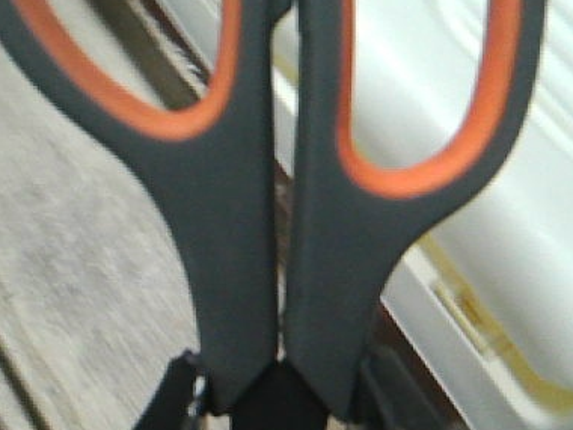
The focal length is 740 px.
Out of the spot at pixel (235,118) and the spot at pixel (17,350), the one further from the camera is the spot at pixel (17,350).
Measured from the camera, the spot at pixel (190,273) is 0.106 metres away.
The actual distance between the spot at pixel (17,350) and the spot at pixel (537,5) is close to 0.249 metres.
The spot at pixel (519,98) has a depth from the camera of 0.103 metres.
Of the spot at pixel (201,30) and the spot at pixel (508,237), nearest the camera position is the spot at pixel (508,237).
In this image, the depth of the spot at pixel (537,5) is roughly 0.101 metres.
